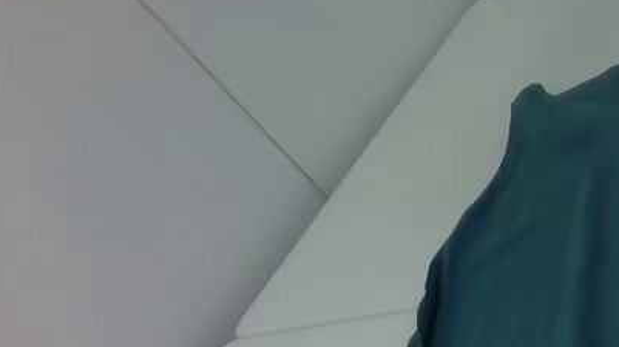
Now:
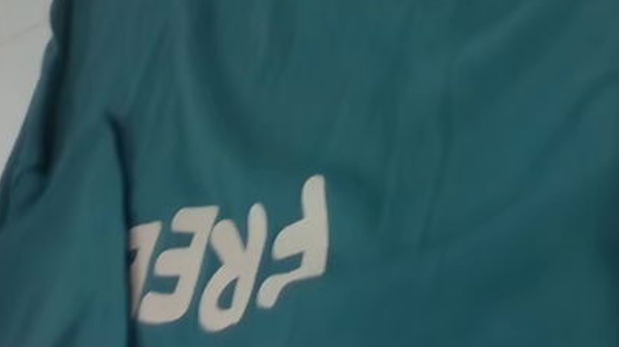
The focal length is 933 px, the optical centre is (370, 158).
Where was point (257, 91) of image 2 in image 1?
out of view
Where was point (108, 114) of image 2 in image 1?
out of view
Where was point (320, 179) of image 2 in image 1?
out of view
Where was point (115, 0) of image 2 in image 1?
[486, 318]
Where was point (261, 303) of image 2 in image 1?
out of view
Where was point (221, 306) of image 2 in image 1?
out of view
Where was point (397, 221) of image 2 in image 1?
out of view
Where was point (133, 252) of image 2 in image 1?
out of view
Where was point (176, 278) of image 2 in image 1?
out of view
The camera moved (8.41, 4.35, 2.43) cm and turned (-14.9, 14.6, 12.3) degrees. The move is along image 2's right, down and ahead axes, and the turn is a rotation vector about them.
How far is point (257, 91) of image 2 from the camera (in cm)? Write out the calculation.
In image 1: out of view, so can't triangulate
Depth ≈ 42.5 cm
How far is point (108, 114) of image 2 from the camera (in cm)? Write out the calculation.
In image 1: out of view, so can't triangulate
Depth ≈ 51.6 cm
